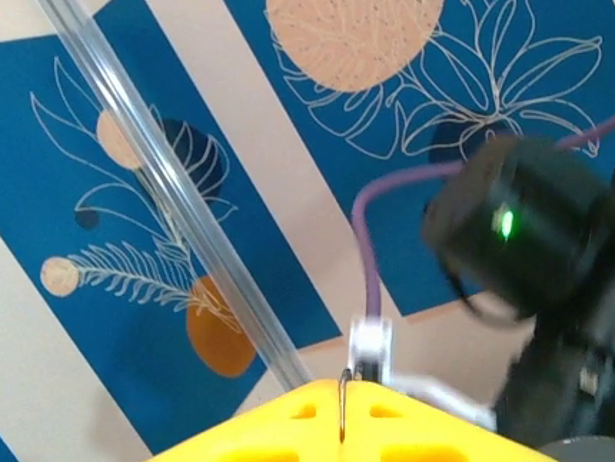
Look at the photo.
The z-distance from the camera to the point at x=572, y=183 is 235 mm.
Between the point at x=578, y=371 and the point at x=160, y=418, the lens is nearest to the point at x=578, y=371.
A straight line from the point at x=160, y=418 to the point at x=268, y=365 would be 231 mm long.
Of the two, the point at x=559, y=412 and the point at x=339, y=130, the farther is the point at x=339, y=130.
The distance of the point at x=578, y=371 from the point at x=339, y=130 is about 568 mm.
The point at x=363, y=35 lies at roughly 695 mm from the camera.
